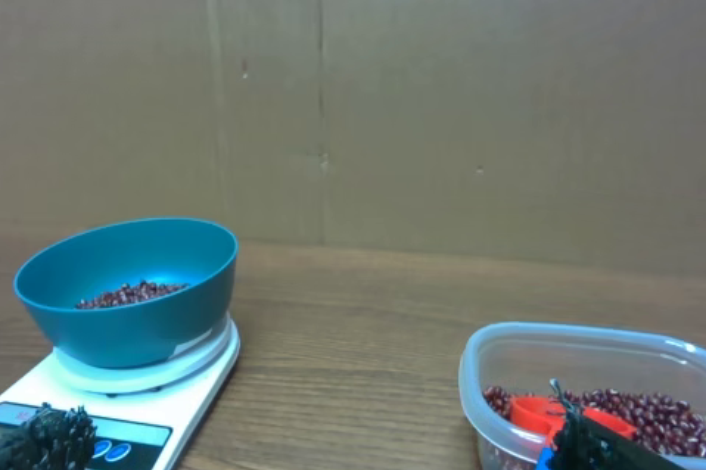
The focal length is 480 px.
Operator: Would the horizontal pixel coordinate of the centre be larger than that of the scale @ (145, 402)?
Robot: Yes.
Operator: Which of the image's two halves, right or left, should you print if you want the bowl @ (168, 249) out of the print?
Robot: Right.
